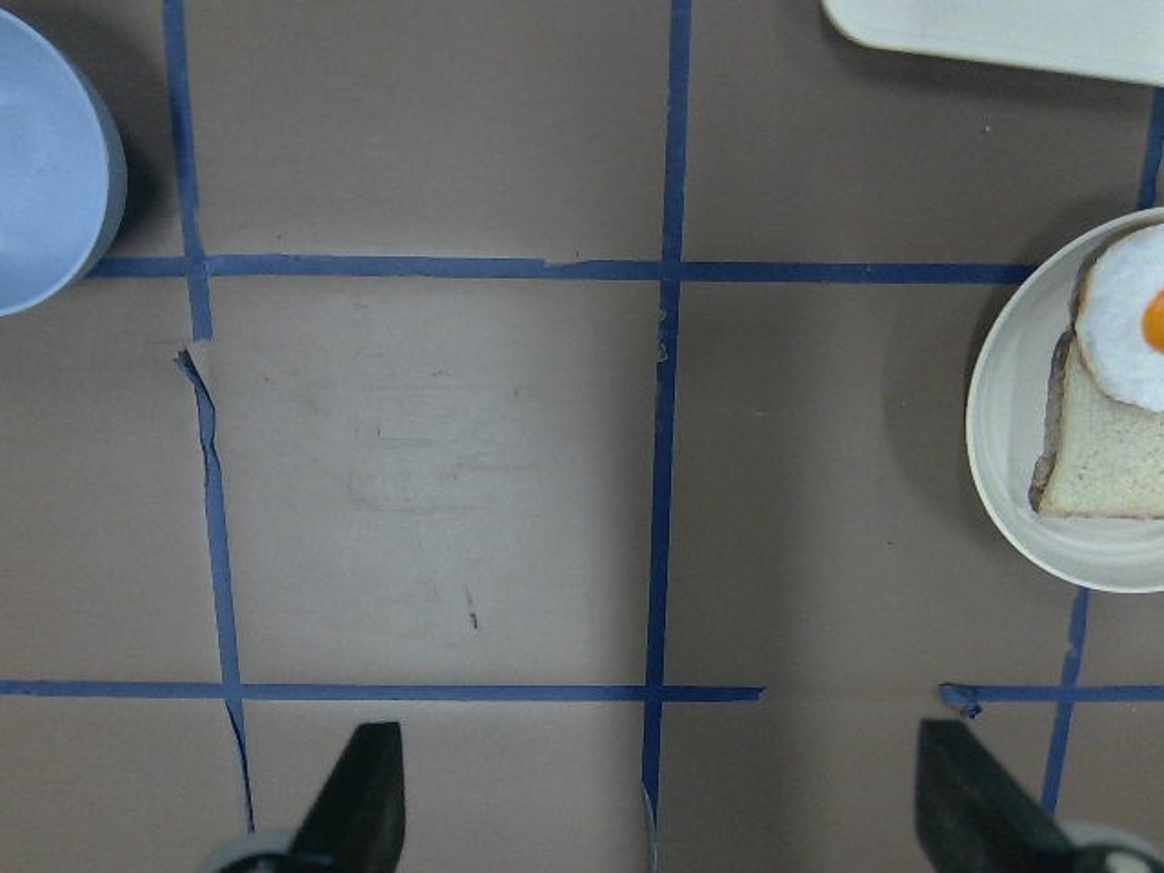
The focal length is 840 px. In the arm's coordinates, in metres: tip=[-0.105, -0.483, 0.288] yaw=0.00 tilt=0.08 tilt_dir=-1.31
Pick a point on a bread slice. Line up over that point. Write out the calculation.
Bread slice: at (1101, 464)
Spot straight below the gripper: (602, 446)
Gap right in the picture ≈ 0.258 m
Gap up in the picture ≈ -0.014 m
Picture right, in the arm's axes = (cos(yaw), sin(yaw)) = (cos(0.00), sin(0.00)) = (1.000, 0.000)
Picture up, in the arm's axes = (-sin(yaw), cos(yaw)) = (0.000, 1.000)
Move = gap right * picture right + gap up * picture up = 0.258 * (1.000, 0.000) + (-0.014) * (0.000, 1.000) = (0.258, -0.014) m
Goal = tip + move = (-0.105, -0.483) + (0.258, -0.014) = (0.153, -0.497) m
Length of the move = sqrt(0.258^2 + (-0.014)^2) = 0.258 m
Already lined up (within 0.02 m)? 0.258 >= 0.02, so no
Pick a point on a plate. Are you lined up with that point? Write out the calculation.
Plate: at (1097, 553)
Spot straight below the gripper: (602, 446)
Gap right in the picture ≈ 0.267 m
Gap up in the picture ≈ -0.066 m
Picture right, in the arm's axes = (cos(yaw), sin(yaw)) = (cos(0.00), sin(0.00)) = (1.000, 0.000)
Picture up, in the arm's axes = (-sin(yaw), cos(yaw)) = (0.000, 1.000)
Move = gap right * picture right + gap up * picture up = 0.267 * (1.000, 0.000) + (-0.066) * (0.000, 1.000) = (0.267, -0.066) m
Goal = tip + move = (-0.105, -0.483) + (0.267, -0.066) = (0.162, -0.549) m
Length of the move = sqrt(0.267^2 + (-0.066)^2) = 0.275 m
Lined up (within 0.02 m)? 0.275 >= 0.02, so no
